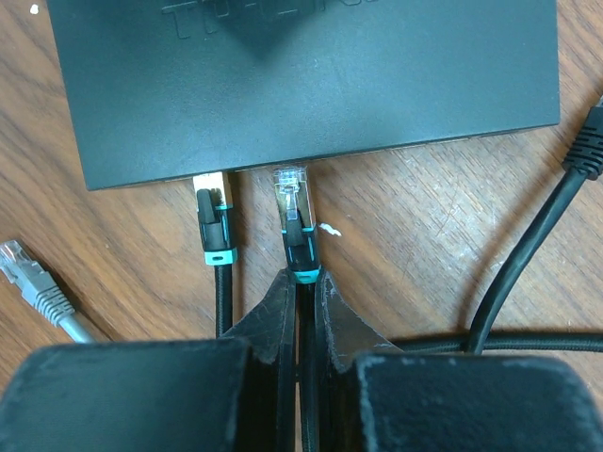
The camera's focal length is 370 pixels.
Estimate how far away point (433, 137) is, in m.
0.109
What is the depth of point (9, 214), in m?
0.167
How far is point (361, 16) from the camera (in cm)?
10.8
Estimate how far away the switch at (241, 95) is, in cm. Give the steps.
Actual size ≈ 15.3 cm
Endpoints: (67, 95), (560, 95)
Apparent size = 560 - 67 = 493 px
Depth = focal length · actual size / apparent size = 370 · 15.3 / 493 = 11.5 cm
